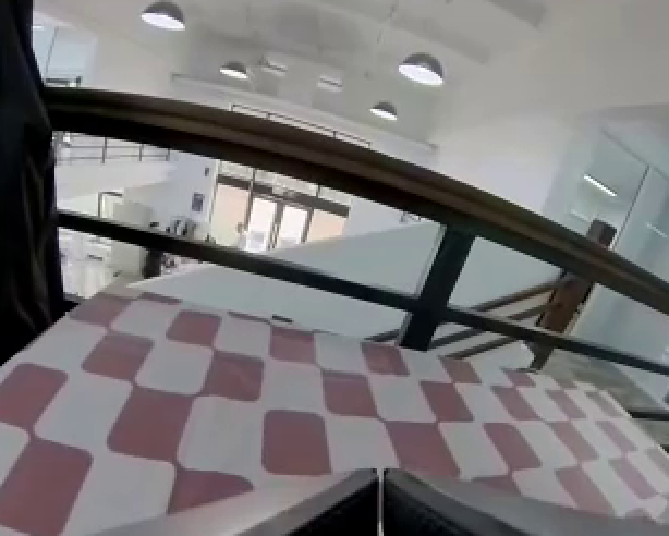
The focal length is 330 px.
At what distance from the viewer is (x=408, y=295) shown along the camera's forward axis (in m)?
0.607

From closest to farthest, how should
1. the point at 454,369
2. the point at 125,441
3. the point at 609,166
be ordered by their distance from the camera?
the point at 125,441 → the point at 454,369 → the point at 609,166

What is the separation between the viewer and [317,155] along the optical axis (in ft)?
1.678

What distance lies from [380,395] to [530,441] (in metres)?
0.222

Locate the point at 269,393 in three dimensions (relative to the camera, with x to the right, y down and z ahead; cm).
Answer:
(-7.5, 13.8, 34.9)

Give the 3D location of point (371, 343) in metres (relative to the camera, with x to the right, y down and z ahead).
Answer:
(0.059, 0.121, 0.517)

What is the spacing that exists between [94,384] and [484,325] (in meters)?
0.652

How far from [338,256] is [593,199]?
3.202 m

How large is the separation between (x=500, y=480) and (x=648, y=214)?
457.0cm

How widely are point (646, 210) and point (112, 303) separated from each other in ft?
15.807

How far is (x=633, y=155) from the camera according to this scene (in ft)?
9.544

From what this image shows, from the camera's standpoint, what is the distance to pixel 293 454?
27.5 cm

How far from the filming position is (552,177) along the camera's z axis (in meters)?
2.918

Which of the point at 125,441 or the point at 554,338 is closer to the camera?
the point at 125,441

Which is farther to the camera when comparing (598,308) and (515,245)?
(598,308)

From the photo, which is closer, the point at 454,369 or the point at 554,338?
the point at 454,369

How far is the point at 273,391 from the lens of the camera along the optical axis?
35.6 cm

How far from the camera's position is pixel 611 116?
2277 mm

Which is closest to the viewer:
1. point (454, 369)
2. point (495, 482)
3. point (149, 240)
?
point (495, 482)

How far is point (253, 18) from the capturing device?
4671 mm

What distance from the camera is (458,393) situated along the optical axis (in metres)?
0.434

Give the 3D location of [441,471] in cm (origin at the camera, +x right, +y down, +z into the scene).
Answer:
(10.7, 20.9, 28.6)

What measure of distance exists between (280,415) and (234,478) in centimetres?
9.1
